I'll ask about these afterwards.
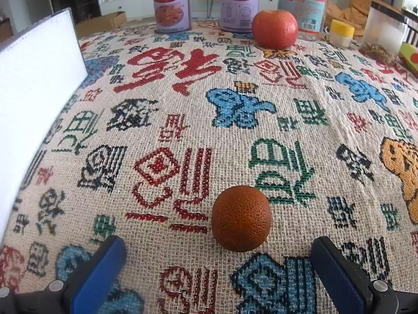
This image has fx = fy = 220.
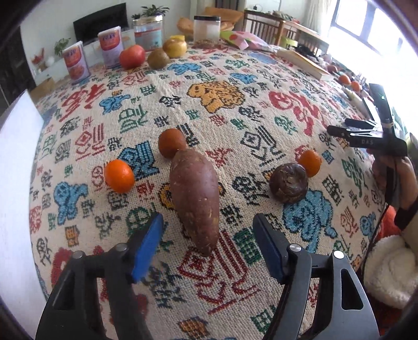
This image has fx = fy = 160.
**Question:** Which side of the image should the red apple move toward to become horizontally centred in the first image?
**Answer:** Left

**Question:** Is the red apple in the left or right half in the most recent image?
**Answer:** Left

